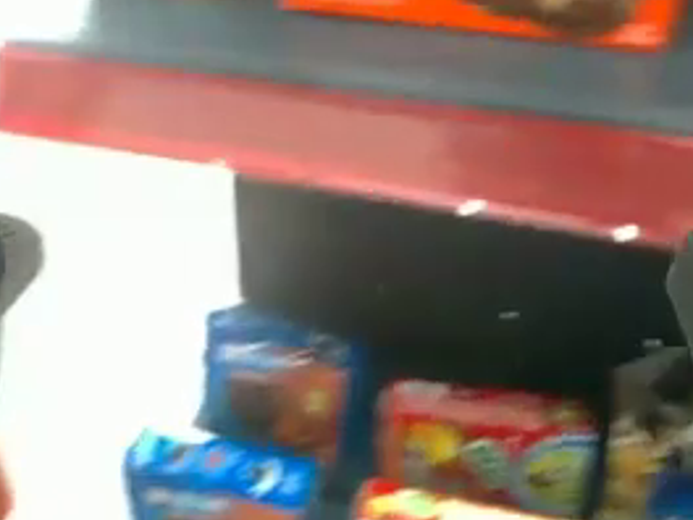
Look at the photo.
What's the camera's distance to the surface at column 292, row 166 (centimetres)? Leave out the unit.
38.0
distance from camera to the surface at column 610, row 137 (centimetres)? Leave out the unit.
34.3
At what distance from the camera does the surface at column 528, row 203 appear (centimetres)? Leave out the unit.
35.8
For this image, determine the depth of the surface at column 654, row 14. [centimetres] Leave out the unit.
39.0
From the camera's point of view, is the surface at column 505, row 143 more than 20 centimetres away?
Yes
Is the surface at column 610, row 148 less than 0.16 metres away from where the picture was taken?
No
